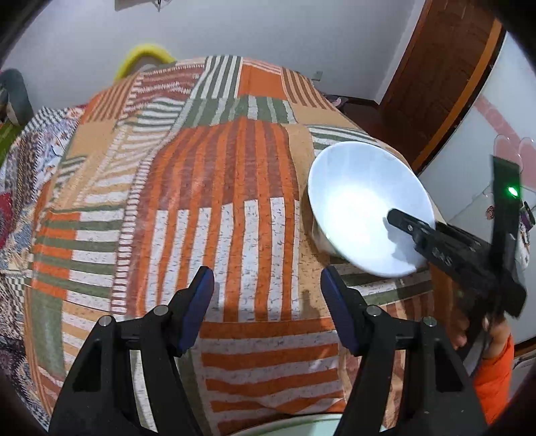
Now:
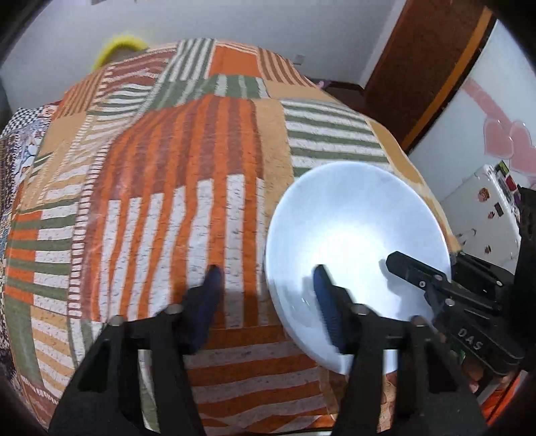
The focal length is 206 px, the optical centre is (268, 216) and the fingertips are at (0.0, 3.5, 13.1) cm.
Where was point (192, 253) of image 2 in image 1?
[245, 260]
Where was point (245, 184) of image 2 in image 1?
[285, 205]
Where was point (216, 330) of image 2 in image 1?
[259, 322]
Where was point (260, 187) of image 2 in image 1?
[297, 207]
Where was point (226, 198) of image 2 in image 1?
[270, 216]
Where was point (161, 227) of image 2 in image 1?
[211, 237]
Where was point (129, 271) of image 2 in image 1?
[181, 274]
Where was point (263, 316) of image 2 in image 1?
[295, 312]
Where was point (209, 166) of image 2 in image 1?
[253, 188]
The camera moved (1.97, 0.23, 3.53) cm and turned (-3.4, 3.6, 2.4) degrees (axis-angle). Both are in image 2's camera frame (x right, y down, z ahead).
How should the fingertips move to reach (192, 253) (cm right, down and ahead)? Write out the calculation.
In image 1: (245, 260)
Lens distortion: too large to triangulate
Estimated depth ≈ 12.1 cm
Right of the camera ≈ -4.8 cm
Down from the camera ≈ 2.3 cm
From the fingertips = (right, down, depth) - fingertips = (-4.8, 2.3, 12.1) - (0.0, 3.5, 13.1) = (-4.8, -1.2, -1.0) cm
Is that point where the fingertips would close? maybe
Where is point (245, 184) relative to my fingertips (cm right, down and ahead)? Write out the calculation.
In image 1: (285, 205)
Lens distortion: small
Corrected for the turn = (285, 205) rotated by (3.4, -3.6, -2.4) degrees = (271, 192)
Shift in x = 271 - 245 = 26 px
Pixels from centre = 271 - 268 = 3 px
Depth = (focal length × move right - pixels from centre × move ahead) / shift = (206 × 1.97 - 3 × 3.53) / 26 = (405.82 - 10.59) / 26 = 395.23 / 26 = 15.2 cm
Right of the camera = (x - centre x) × depth / focal length = (245 - 268) × 15.2 / 206 = -1.7 cm
Down from the camera = (y - centre y) × depth / focal length = (184 - 216) × 15.2 / 206 = -2.4 cm
From the fingertips = (right, down, depth) - fingertips = (-1.7, -2.4, 15.2) - (0.0, 3.5, 13.1) = (-1.7, -5.9, 2.1) cm
Is that point where the fingertips would close? no
